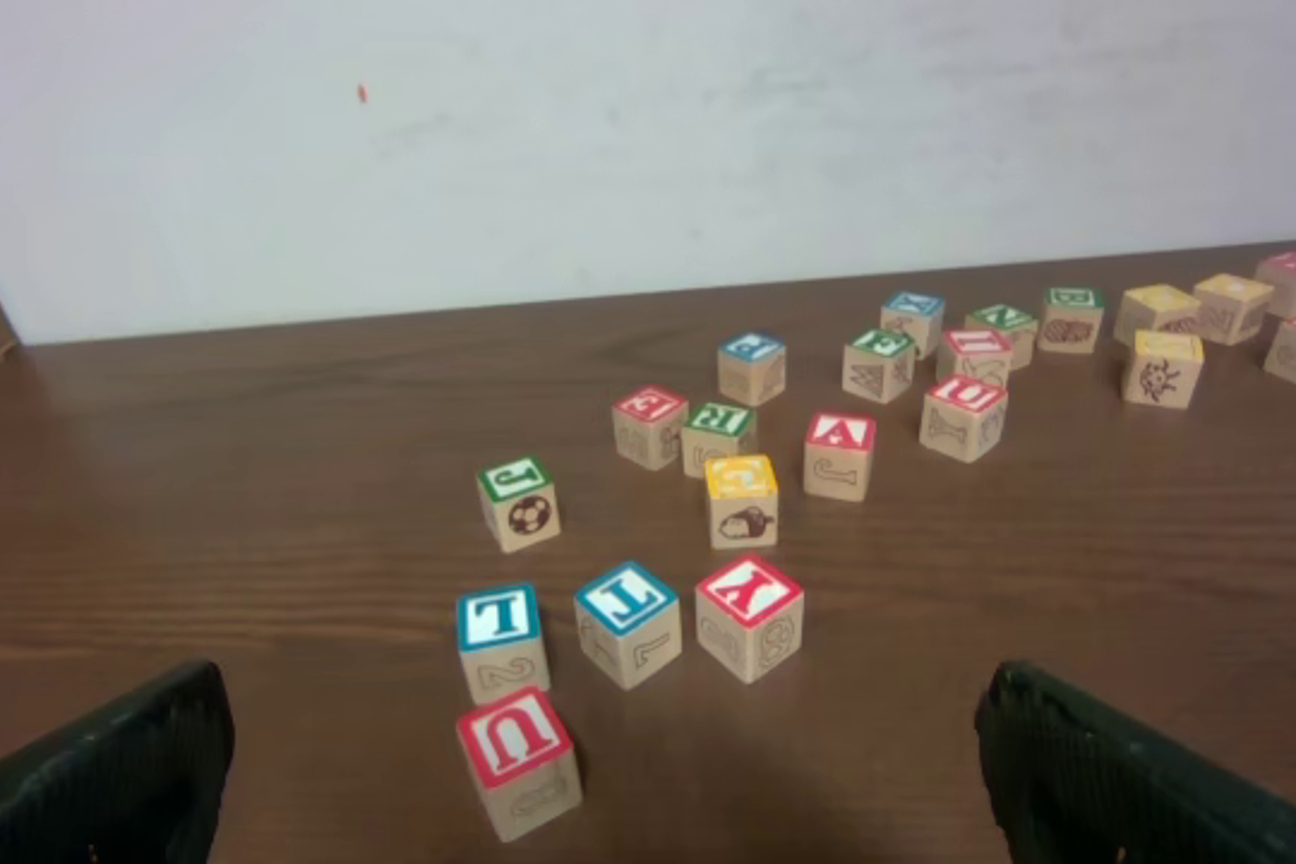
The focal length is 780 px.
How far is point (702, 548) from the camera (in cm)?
35.8
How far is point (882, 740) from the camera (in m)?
0.266
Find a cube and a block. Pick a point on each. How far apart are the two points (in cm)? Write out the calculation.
Cube: pixel (522, 757), depth ≈ 24.2 cm
Block: pixel (750, 601), depth ≈ 28.7 cm
Difference in the image plane ≈ 8.8 cm
Depth difference = 28.7 − 24.2 = 4.5 cm
Distance = √(difference in the image plane² + depth difference²) = √(8.8² + 4.5²) = 9.9 cm
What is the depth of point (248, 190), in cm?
58.5
